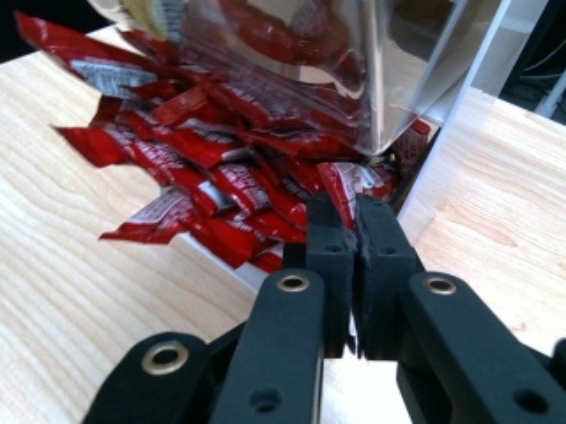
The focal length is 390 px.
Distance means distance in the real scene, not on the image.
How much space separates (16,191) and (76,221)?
2.00 inches

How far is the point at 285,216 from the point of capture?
13.5cm

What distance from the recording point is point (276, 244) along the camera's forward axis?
138 millimetres

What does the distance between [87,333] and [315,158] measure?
6.42 inches

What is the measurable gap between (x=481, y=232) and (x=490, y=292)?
4.7 centimetres

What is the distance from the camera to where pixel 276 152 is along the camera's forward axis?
0.136m

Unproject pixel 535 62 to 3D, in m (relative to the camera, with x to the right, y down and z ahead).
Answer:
(1.068, -0.634, 1.537)

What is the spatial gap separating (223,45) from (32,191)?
213 millimetres

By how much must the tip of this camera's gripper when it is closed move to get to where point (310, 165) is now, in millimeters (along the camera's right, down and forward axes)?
(-9, -20, 1)

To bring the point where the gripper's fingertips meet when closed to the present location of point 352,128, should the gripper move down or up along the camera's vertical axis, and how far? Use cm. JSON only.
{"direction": "up", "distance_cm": 2.8}

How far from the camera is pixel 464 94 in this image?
0.111 meters

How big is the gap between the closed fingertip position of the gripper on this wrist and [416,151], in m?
0.040

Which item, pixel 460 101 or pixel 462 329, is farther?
pixel 460 101

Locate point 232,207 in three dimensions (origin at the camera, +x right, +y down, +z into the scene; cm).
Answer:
(-1.8, -0.2, 14.4)

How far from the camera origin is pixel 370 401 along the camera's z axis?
0.183 meters

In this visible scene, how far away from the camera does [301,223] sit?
129 millimetres

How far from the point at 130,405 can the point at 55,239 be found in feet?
0.721

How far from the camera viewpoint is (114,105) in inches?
6.38

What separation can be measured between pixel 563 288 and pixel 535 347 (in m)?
0.051

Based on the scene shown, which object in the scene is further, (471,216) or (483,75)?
(471,216)

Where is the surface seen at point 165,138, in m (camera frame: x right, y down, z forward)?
(-0.043, -0.027, 0.147)

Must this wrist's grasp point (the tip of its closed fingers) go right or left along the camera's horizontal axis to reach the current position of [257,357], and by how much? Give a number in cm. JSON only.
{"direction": "left", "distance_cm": 2.1}

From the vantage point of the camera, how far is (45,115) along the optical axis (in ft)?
1.029

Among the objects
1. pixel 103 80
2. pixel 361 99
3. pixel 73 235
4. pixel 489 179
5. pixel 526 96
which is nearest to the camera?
pixel 361 99

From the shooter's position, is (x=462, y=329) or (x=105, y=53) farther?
(x=105, y=53)

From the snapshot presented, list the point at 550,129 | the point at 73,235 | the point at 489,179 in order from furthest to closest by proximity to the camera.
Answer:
the point at 550,129 → the point at 489,179 → the point at 73,235

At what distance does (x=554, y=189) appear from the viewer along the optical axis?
0.931 ft
